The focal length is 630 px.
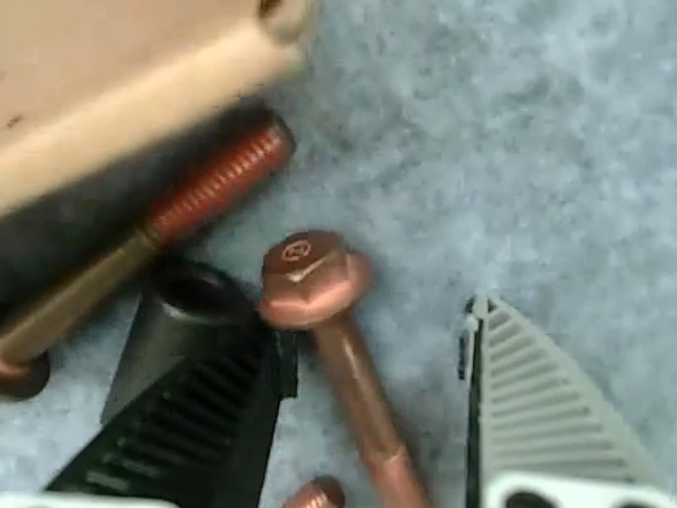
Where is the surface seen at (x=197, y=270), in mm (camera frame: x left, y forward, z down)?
(26, 117, 3)

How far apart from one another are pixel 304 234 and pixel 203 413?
0.114ft

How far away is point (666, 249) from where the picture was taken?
11.7 centimetres

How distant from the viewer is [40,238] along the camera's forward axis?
11.8 cm

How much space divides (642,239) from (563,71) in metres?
0.035

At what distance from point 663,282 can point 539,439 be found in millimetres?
55

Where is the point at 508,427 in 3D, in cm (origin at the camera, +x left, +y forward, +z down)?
(-2.2, 8.5, 2.3)

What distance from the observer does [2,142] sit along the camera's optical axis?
6.0cm

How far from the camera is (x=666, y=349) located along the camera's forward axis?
0.413ft

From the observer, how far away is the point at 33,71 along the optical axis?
103 mm

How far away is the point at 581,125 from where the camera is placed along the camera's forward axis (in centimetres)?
10.8

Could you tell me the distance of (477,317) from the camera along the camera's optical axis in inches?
4.49

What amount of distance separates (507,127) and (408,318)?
0.041 m

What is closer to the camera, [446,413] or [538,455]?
[538,455]

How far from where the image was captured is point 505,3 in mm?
99

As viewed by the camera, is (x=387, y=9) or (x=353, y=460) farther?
(x=353, y=460)

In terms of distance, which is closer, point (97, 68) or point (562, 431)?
point (562, 431)

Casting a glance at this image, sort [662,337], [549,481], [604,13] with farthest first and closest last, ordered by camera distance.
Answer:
[662,337] > [604,13] > [549,481]

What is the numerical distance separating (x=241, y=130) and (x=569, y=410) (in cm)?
6.6

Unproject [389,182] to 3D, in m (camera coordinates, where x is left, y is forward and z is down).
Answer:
(-0.009, 0.112, -0.013)

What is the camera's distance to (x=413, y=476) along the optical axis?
13.5cm

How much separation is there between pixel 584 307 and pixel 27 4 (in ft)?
0.364

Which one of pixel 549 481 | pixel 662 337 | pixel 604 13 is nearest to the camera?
pixel 549 481
